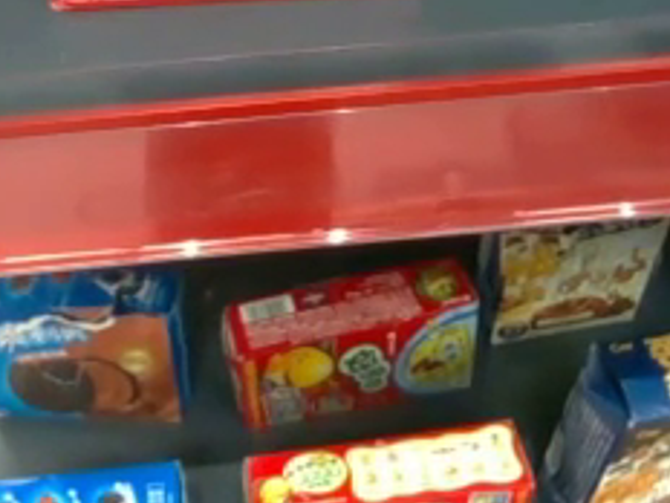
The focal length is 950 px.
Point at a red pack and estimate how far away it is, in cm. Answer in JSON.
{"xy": [347, 342], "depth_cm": 56.2}
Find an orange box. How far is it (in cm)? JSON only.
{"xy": [405, 498], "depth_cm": 47.4}
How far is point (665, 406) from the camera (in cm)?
42.8
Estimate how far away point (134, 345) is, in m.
0.569
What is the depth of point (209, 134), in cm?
22.6
